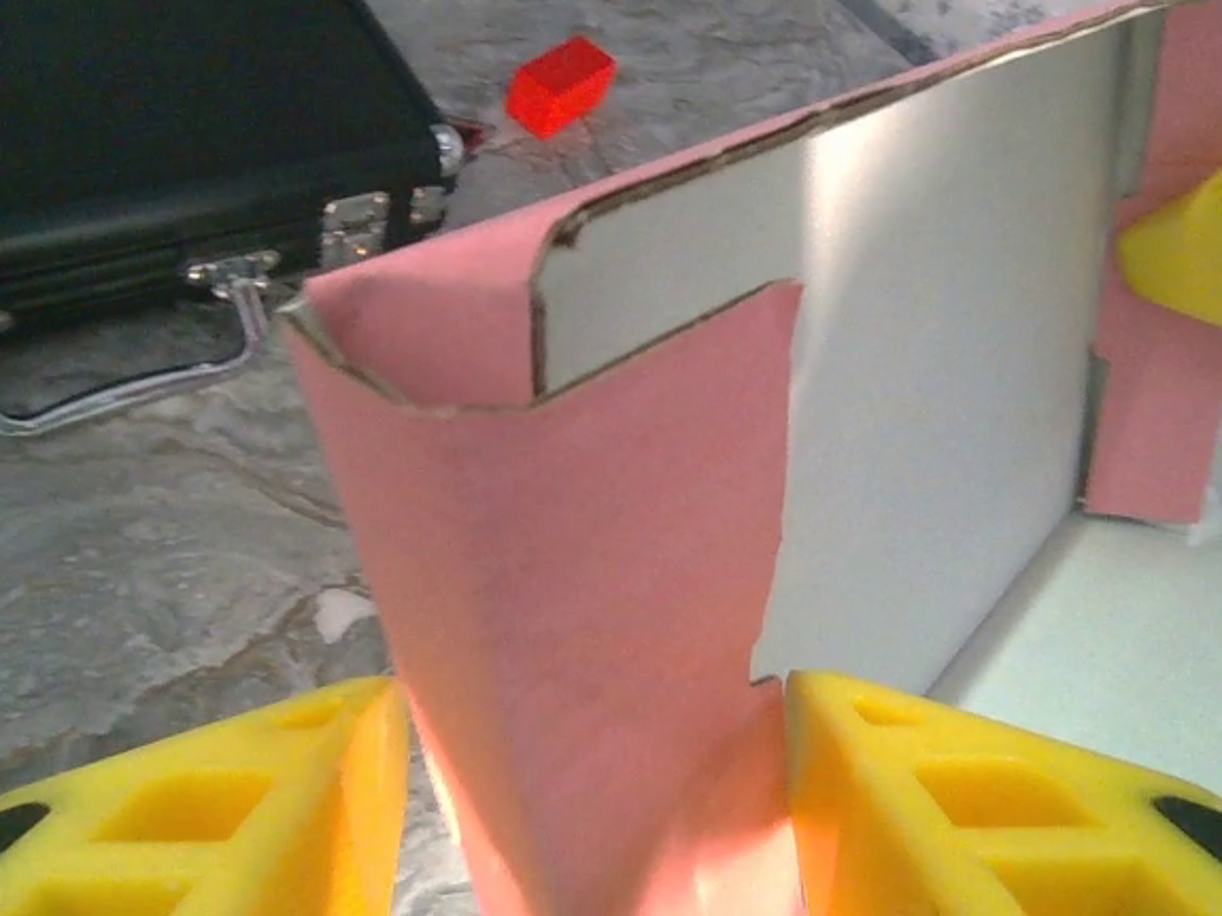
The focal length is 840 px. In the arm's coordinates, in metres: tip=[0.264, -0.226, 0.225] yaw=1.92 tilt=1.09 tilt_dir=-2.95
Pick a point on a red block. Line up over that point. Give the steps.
Red block: at (557, 88)
Going straight down, the gripper lands at: (591, 721)
Gap right in the picture ≈ 0.033 m, ignoring height (the point only appears left of the landing spot because of the viewpoint)
Gap up in the picture ≈ 0.374 m
Picture right, in the arm's axes = (cos(yaw), sin(yaw)) = (cos(1.92), sin(1.92)) = (-0.342, 0.940)
Picture up, in the arm's axes = (-sin(yaw), cos(yaw)) = (-0.940, -0.342)
Move = gap right × picture right + gap up × picture up = 0.033 × (-0.342, 0.940) + 0.374 × (-0.940, -0.342) = (-0.363, -0.097) m
New position = tip + move = (0.264, -0.226) + (-0.363, -0.097) = (-0.099, -0.323) m
Distance to move = √((-0.363)² + (-0.097)²) = 0.376 m
Lined up to begin with (within 0.02 m)? 0.376 ≥ 0.02, so no
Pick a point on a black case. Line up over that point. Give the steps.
Black case: at (147, 88)
Going straight down, the gripper lands at: (591, 721)
Gap right in the picture ≈ -0.134 m
Gap up in the picture ≈ 0.253 m
Picture right, in the arm's axes = (cos(yaw), sin(yaw)) = (cos(1.92), sin(1.92)) = (-0.342, 0.940)
Picture up, in the arm's axes = (-sin(yaw), cos(yaw)) = (-0.940, -0.342)
Move = gap right × picture right + gap up × picture up = -0.134 × (-0.342, 0.940) + 0.253 × (-0.940, -0.342) = (-0.192, -0.212) m
New position = tip + move = (0.264, -0.226) + (-0.192, -0.212) = (0.072, -0.438) m
Distance to move = √((-0.192)² + (-0.212)²) = 0.286 m
Lined up to begin with (within 0.02 m)? 0.286 ≥ 0.02, so no
